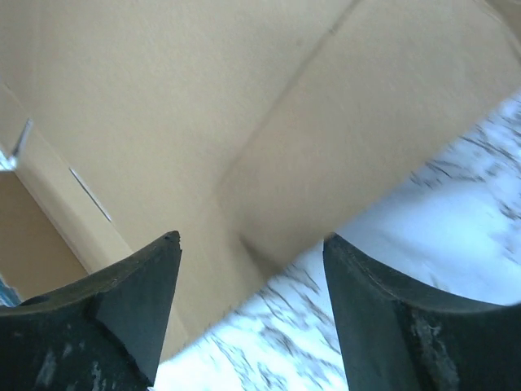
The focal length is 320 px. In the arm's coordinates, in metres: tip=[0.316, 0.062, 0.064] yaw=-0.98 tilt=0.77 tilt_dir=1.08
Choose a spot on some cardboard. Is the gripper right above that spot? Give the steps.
Cardboard: pixel (210, 120)
Where the gripper would land: (283, 217)
Gap right in the picture ≈ -0.047 m
Gap up in the picture ≈ 0.057 m
Picture right, in the arm's axes = (cos(yaw), sin(yaw)) = (cos(-0.98), sin(-0.98)) = (0.557, -0.830)
Picture up, in the arm's axes = (-sin(yaw), cos(yaw)) = (0.830, 0.557)
Move = gap right × picture right + gap up × picture up = -0.047 × (0.557, -0.830) + 0.057 × (0.830, 0.557) = (0.021, 0.071) m
New position = tip + move = (0.316, 0.062) + (0.021, 0.071) = (0.337, 0.133) m
Distance to move = √(0.021² + 0.071²) = 0.074 m
Lined up (within 0.02 m)? 0.074 ≥ 0.02, so no
